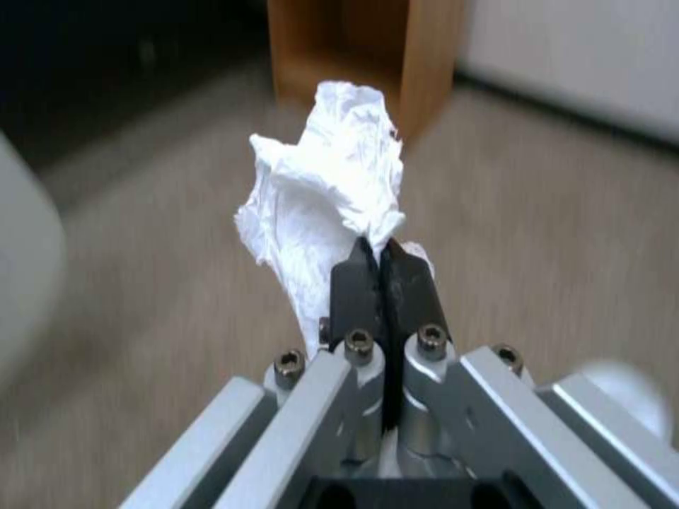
How far back from the lens is pixel column 138, row 174?
1) 116.5 centimetres
2) 268.5 centimetres
3) 76.7 centimetres
4) 176.9 centimetres
3
Can you tell if pixel column 616, row 206 is closer to the camera than pixel column 76, row 291?
1) No
2) Yes
1
Depth-wise, pixel column 364, row 54 or pixel column 48, row 385: which comes first?
1) pixel column 48, row 385
2) pixel column 364, row 54
1
So how far away from us is pixel column 18, row 421 in this picture?
1) 26.5 centimetres
2) 44.3 centimetres
2
what is distance of pixel column 69, row 156 to the camera
1) 80.3 centimetres
2) 42.2 centimetres
1
